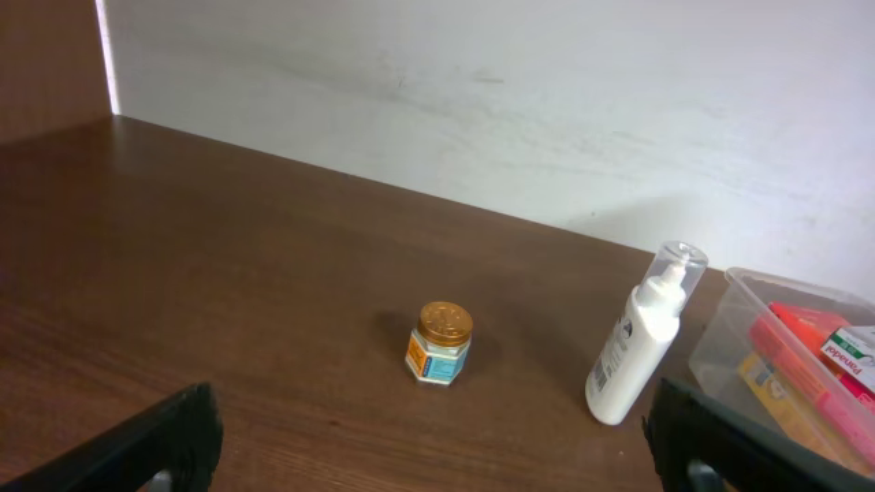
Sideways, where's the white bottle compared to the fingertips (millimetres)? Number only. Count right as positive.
135
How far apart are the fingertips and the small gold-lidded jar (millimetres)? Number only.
218
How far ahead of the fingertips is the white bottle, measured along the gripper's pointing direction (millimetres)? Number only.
166
